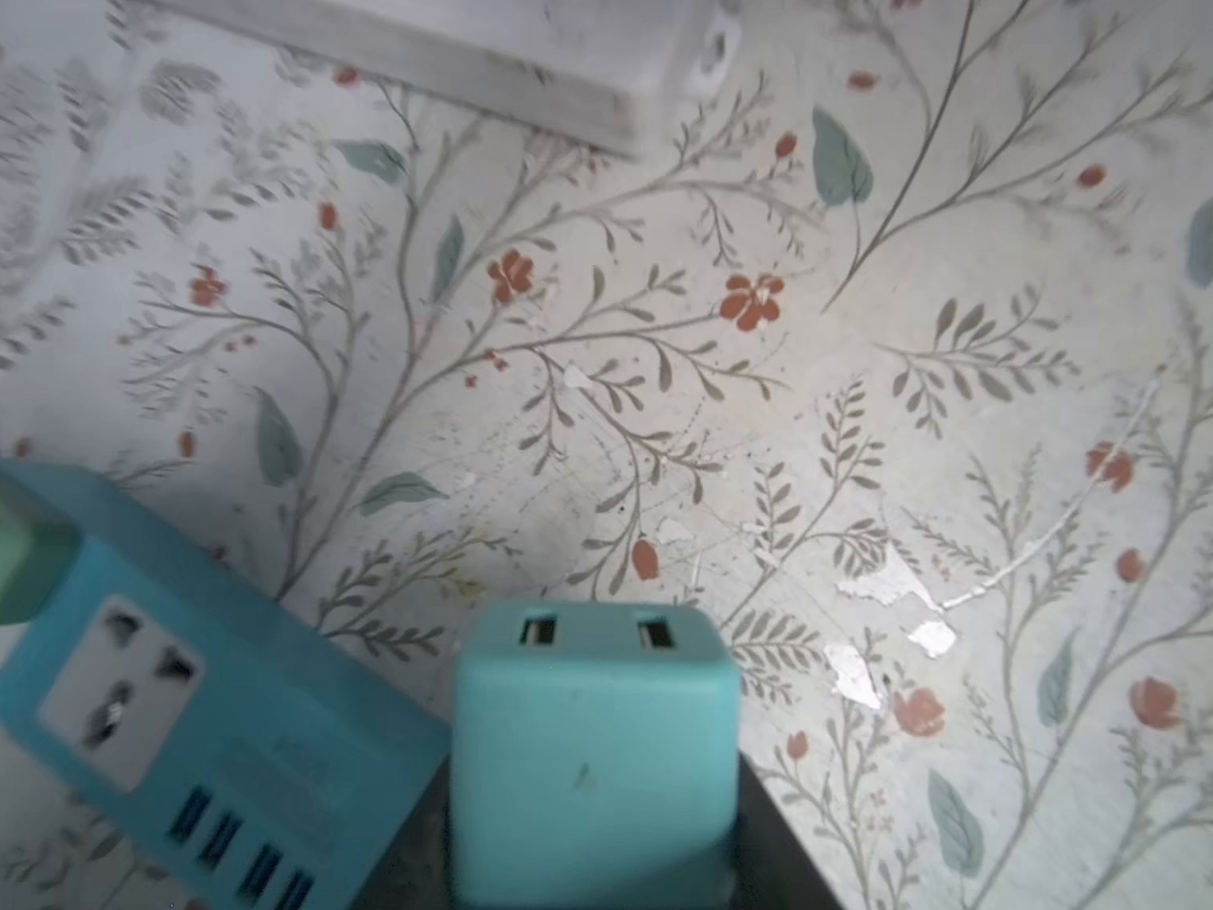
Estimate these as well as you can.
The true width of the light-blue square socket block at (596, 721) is 39 mm.
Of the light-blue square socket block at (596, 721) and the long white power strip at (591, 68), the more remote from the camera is the long white power strip.
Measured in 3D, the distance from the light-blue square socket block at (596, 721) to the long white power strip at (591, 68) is 155 mm.
